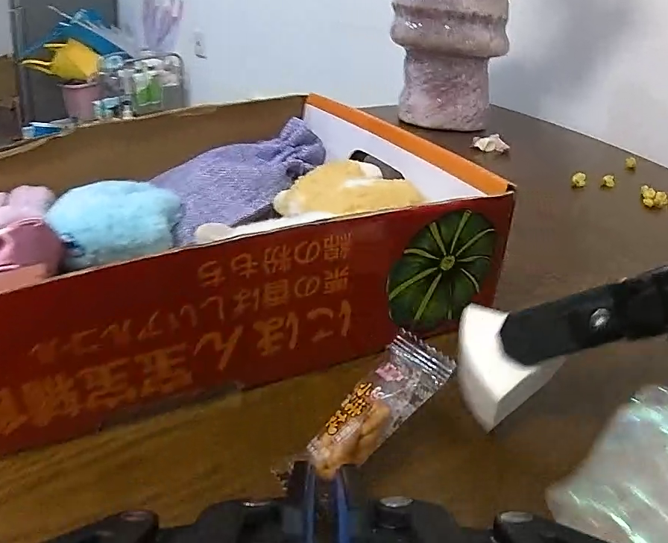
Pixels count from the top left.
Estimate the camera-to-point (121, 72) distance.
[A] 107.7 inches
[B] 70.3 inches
B
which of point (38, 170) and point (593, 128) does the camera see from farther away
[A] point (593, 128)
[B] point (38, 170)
A
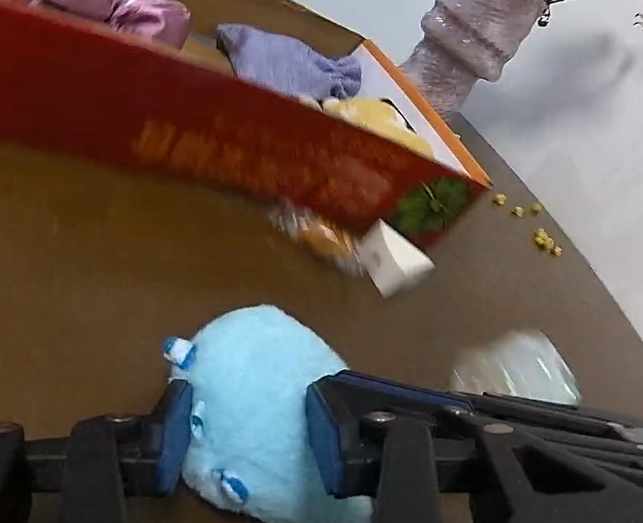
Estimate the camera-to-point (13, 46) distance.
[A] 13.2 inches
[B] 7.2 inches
B
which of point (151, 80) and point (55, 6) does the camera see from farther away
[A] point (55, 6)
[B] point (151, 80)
A
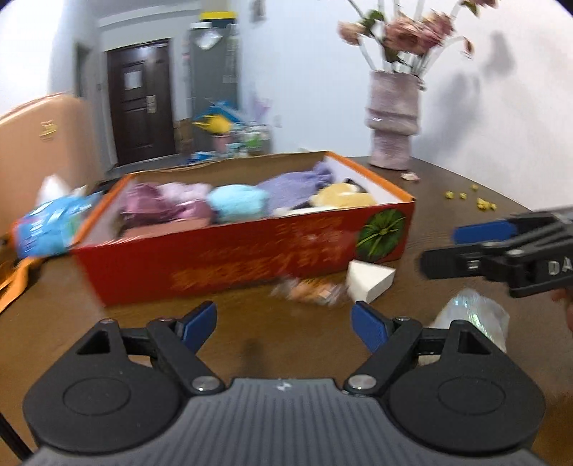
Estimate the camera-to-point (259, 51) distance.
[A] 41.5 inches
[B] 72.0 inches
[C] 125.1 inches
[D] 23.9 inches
B
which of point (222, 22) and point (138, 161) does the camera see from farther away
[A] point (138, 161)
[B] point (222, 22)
A
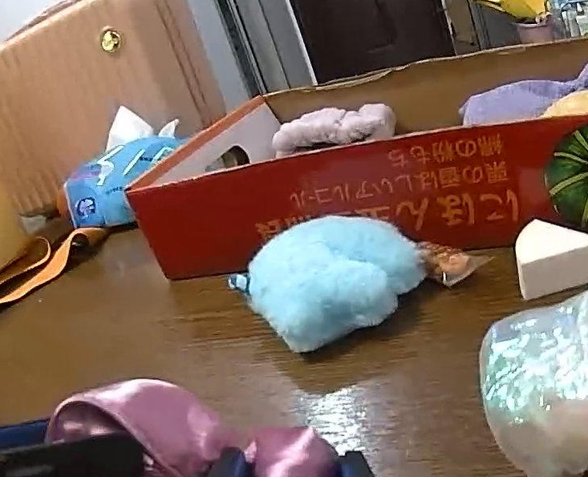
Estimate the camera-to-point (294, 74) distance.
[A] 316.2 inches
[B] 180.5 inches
B
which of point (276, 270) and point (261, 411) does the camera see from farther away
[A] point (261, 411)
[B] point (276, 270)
B
